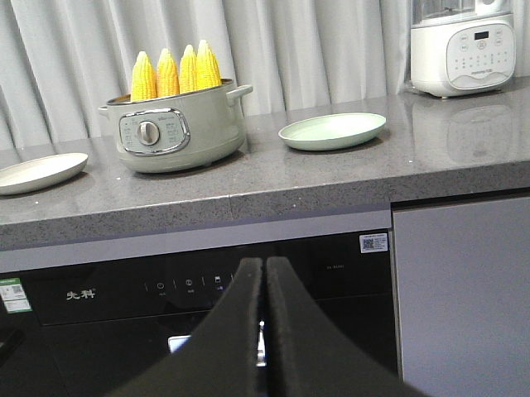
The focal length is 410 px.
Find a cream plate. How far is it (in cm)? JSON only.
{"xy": [337, 126], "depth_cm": 83.5}
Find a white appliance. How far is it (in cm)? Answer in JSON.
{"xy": [462, 39], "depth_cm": 88.5}
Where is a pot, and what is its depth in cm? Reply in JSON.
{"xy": [188, 130], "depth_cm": 67.9}
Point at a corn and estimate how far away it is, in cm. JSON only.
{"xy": [144, 78], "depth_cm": 80.3}
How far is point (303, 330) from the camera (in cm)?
7.9
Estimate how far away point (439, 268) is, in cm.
61.7
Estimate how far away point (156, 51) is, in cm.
115.2
